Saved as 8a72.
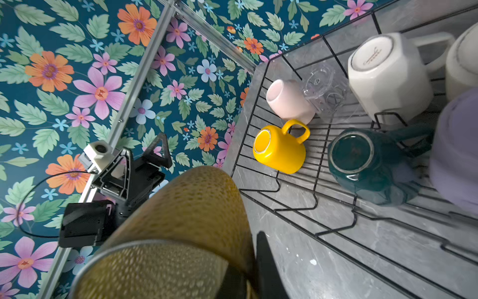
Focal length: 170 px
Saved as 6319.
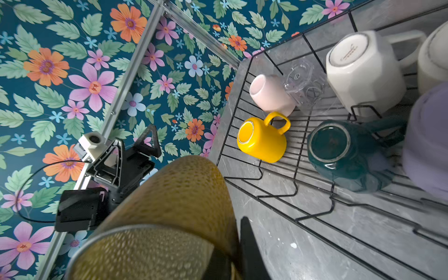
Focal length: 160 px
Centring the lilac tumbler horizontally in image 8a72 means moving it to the left.
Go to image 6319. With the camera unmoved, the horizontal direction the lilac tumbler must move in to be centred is left.
